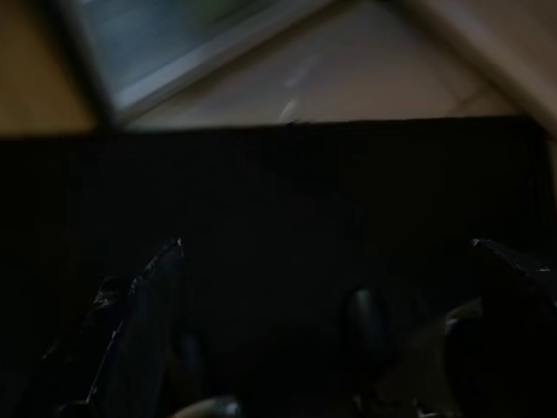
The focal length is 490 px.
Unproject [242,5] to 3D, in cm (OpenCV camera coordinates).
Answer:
(-4.3, -25.2, 59.7)

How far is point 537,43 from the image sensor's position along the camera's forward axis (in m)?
0.683

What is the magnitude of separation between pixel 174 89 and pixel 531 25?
505mm

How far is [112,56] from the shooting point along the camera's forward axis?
1.661ft

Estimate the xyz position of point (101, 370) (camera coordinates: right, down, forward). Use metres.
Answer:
(-0.025, 0.023, 0.071)

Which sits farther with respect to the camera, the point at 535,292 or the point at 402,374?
the point at 402,374

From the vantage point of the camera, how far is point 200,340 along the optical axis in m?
0.658

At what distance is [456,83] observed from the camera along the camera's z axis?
2.623 feet

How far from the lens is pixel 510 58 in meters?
0.724

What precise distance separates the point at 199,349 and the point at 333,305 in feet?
0.639

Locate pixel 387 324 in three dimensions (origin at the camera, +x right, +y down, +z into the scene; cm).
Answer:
(15.8, 16.7, 70.0)

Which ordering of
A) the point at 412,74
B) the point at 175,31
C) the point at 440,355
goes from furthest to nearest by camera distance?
1. the point at 412,74
2. the point at 175,31
3. the point at 440,355

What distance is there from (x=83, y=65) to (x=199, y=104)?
0.891 ft

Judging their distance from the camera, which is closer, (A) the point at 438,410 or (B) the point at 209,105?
(A) the point at 438,410

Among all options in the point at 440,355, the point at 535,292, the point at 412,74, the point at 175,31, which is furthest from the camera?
the point at 412,74

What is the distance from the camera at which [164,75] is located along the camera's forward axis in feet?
2.053

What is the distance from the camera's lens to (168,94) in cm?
66.6

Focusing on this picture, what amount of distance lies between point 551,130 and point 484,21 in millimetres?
232

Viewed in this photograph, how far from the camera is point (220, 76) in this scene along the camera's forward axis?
720mm

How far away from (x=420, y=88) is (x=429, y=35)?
0.096 metres

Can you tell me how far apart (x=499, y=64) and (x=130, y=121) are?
55.8 cm

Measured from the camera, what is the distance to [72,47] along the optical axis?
1.328 ft

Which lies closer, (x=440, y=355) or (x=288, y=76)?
(x=440, y=355)
